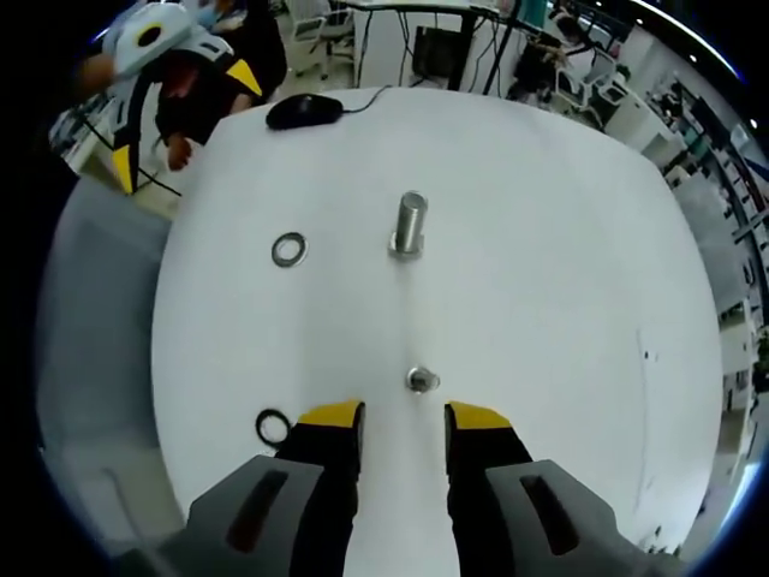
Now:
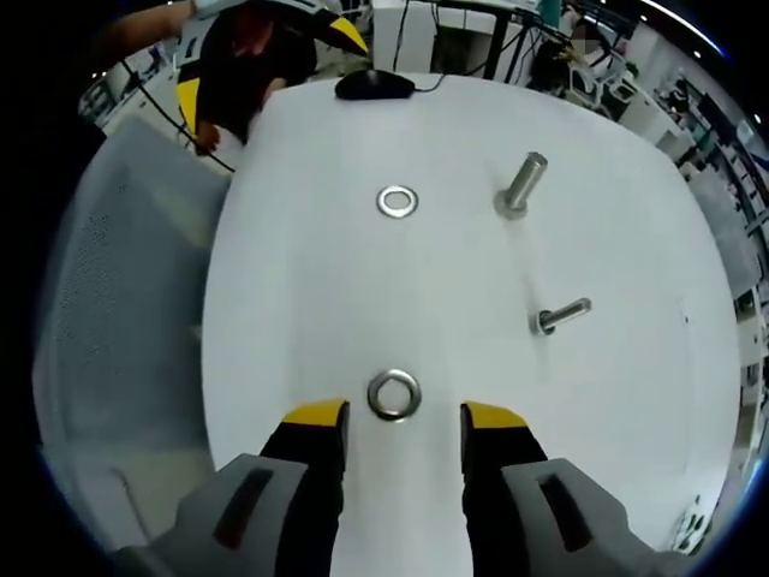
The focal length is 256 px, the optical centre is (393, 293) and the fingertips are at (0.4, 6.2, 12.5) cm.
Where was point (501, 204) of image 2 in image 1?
[393, 247]
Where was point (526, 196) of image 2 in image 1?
[416, 239]
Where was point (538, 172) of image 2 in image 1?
[419, 216]
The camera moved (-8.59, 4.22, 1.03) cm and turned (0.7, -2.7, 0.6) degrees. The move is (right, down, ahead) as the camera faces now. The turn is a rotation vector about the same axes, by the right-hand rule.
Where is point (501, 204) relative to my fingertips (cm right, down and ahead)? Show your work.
Match in image 1: (393, 247)
Lens distortion: too large to triangulate
Depth ≈ 20.2 cm
Right of the camera ≈ 9.6 cm
Down from the camera ≈ -7.8 cm
Offset = (right, down, depth) − fingertips = (9.6, -7.8, 20.2) − (0.4, 6.2, 12.5) = (9.2, -14.0, 7.7) cm
Between the fingers? no
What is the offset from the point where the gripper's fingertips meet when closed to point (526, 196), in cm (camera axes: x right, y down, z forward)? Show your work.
Match in image 1: (416, 239)
Lens distortion: too large to triangulate
Depth ≈ 18.2 cm
Right of the camera ≈ 11.2 cm
Down from the camera ≈ -8.1 cm
Offset = (right, down, depth) − fingertips = (11.2, -8.1, 18.2) − (0.4, 6.2, 12.5) = (10.8, -14.3, 5.7) cm
Between the fingers? no
